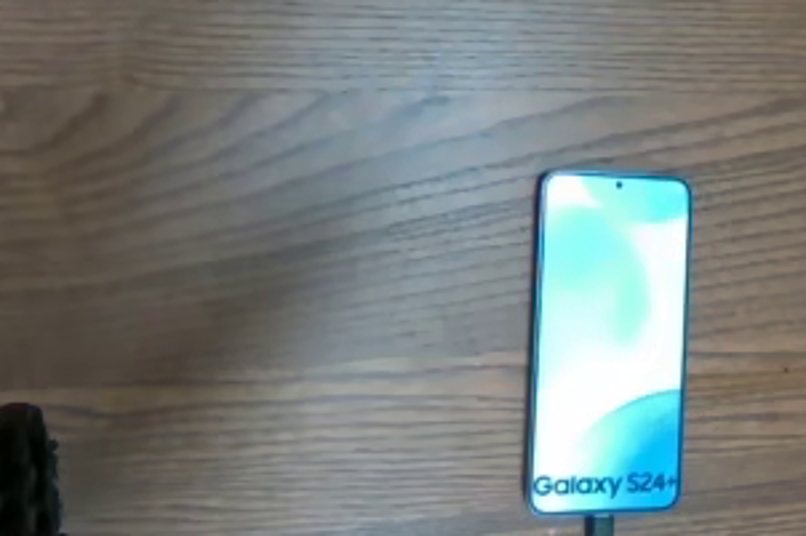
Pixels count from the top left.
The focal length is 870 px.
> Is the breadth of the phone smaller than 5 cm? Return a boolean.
false
